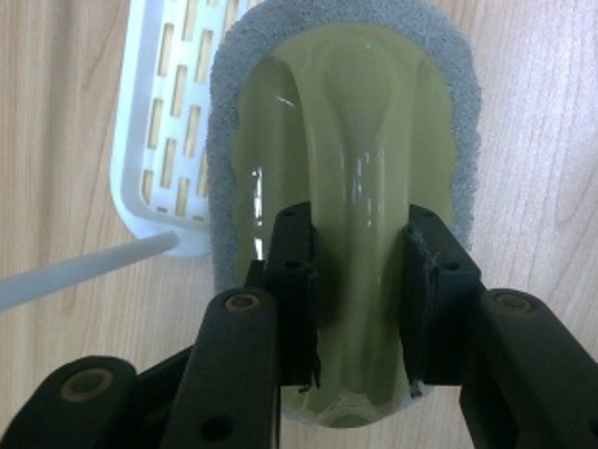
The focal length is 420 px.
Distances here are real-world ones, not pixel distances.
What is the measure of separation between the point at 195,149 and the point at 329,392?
0.12 metres

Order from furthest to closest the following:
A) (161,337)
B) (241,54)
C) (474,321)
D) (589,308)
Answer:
(161,337) > (589,308) > (241,54) > (474,321)

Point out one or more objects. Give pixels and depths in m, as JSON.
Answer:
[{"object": "yellow-green scrubber", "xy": [350, 111], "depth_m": 0.091}, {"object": "tray", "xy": [157, 140], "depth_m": 0.187}, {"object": "white bar", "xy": [25, 291], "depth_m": 0.104}]

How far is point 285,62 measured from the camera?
9.9 centimetres

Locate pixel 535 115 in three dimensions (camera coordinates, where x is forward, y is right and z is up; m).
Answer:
(0.164, 0.096, 0.044)

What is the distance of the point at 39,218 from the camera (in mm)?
222

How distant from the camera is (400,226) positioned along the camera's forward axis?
0.305 feet

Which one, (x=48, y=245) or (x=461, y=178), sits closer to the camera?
(x=461, y=178)

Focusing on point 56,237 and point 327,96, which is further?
point 56,237

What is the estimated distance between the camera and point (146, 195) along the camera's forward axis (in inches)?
7.54

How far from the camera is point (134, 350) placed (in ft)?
0.73

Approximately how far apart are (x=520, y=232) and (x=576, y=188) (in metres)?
0.03

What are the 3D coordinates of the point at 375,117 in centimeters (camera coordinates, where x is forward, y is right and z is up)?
(9.1, 1.7, 2.4)

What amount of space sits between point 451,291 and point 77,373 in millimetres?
63

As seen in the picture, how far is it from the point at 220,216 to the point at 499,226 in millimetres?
117

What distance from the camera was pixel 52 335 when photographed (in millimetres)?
233

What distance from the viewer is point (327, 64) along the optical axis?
0.304 feet

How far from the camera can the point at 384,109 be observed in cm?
9.1
